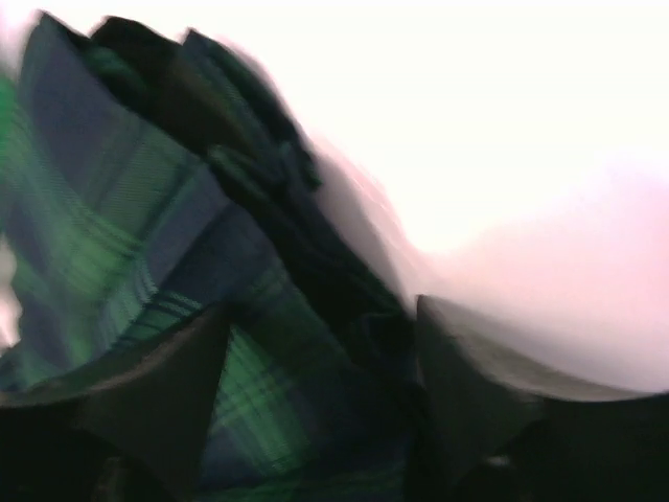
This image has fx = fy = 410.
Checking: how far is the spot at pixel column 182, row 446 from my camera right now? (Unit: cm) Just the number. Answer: 10.0
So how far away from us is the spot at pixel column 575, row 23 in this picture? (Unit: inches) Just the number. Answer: 4.2
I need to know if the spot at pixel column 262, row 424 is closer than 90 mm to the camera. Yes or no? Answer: no
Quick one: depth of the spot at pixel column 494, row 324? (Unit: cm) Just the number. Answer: 13.4
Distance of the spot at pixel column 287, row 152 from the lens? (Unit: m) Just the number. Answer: 0.155
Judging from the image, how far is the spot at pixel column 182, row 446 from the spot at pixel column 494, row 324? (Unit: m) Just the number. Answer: 0.098
